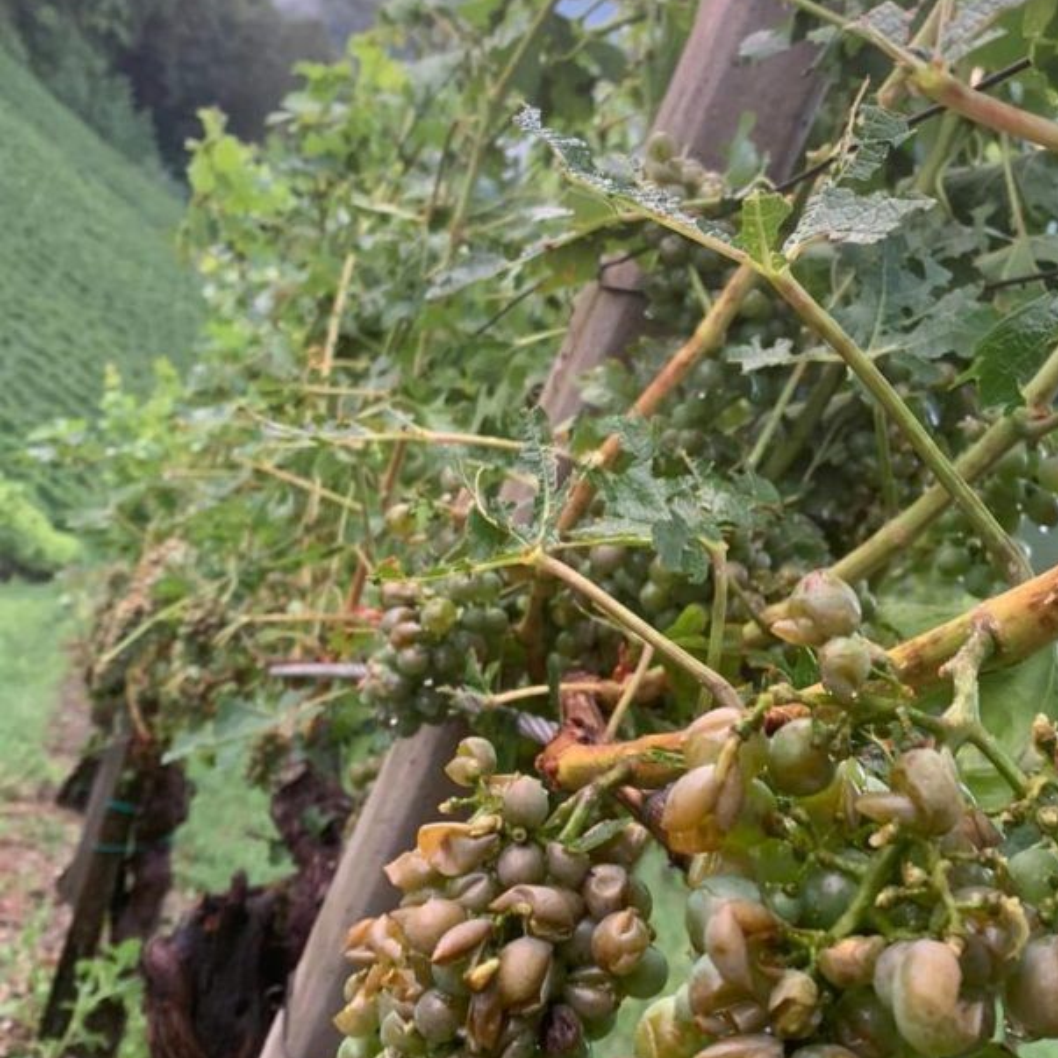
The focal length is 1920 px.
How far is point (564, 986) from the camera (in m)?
0.464
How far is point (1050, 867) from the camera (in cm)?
39.4
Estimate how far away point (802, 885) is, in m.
0.406
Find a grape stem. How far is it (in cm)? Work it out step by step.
Pixel: (904, 423)
Edges: (781, 272), (1027, 571)
Span in pixels = sqrt((1027 - 781)^2 + (571 - 272)^2) = 387 px
True span ≈ 10.3 cm
Distance = focal length * true span / span in pixels = 1920 * 10.3 / 387 = 51.1 cm
